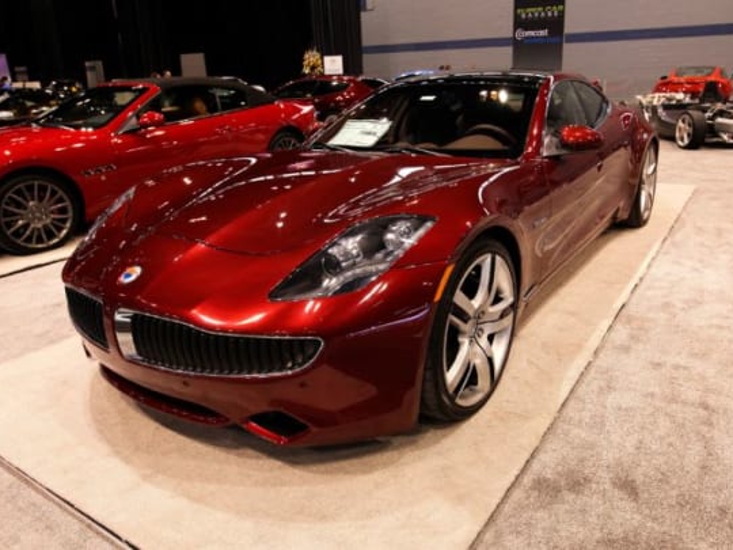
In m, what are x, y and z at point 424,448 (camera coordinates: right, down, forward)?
(0.18, 0.54, 1.86)

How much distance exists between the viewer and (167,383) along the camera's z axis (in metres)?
1.69

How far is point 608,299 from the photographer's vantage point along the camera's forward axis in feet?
9.51

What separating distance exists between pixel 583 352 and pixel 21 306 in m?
2.83

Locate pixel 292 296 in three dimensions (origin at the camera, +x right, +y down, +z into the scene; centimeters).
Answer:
(-19, 6, 158)

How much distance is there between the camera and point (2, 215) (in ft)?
13.4

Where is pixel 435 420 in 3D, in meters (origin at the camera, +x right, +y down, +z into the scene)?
(0.23, 0.47, 1.96)

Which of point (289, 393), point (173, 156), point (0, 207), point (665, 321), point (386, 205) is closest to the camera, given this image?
point (289, 393)

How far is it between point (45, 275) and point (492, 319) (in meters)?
2.96

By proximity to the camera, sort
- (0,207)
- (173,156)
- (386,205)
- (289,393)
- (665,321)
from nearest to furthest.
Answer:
1. (289,393)
2. (386,205)
3. (665,321)
4. (0,207)
5. (173,156)

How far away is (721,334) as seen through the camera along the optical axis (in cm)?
253

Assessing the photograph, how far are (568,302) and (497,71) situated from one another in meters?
1.17

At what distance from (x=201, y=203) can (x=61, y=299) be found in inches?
66.3

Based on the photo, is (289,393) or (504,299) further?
(504,299)

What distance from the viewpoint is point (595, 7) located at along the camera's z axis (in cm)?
1675

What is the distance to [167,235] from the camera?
6.35 feet

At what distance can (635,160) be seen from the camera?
11.9ft

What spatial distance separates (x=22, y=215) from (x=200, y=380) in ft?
10.6

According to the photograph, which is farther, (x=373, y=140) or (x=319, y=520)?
(x=373, y=140)

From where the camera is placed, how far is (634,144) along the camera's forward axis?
362 cm

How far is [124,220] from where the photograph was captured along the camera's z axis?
85.9 inches

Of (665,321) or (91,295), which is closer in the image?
(91,295)

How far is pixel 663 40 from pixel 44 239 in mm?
16767
